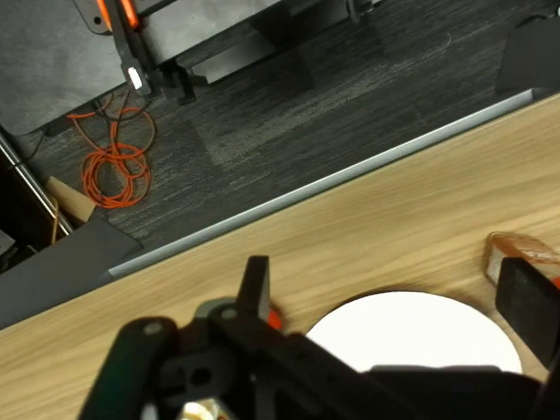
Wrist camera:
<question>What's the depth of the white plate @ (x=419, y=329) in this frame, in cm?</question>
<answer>39.7 centimeters.</answer>
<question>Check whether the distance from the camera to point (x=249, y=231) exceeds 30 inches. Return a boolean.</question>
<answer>False</answer>
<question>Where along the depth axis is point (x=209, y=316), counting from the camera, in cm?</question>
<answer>11.5 centimeters.</answer>
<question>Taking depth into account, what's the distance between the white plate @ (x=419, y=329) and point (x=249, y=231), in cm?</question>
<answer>18.5 centimeters.</answer>
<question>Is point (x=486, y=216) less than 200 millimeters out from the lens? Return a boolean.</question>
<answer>False</answer>
